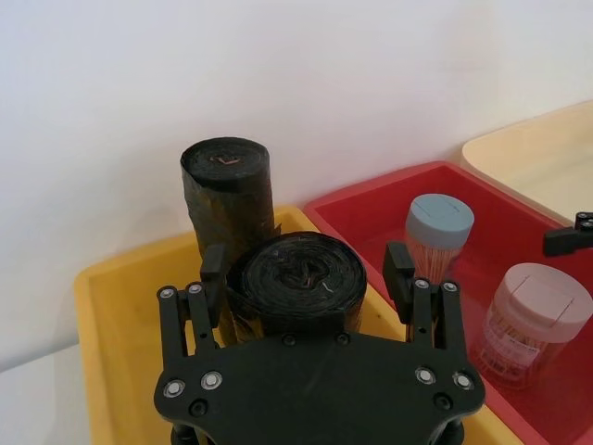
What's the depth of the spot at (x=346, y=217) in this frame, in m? It's 0.349 meters away.
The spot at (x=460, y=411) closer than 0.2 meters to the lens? Yes.
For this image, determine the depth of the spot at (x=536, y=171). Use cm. Around 50.5 centimeters.
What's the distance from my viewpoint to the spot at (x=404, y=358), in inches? About 4.2 inches.
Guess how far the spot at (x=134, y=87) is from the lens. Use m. It's 0.225 meters away.
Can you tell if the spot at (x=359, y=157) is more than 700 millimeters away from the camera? No.
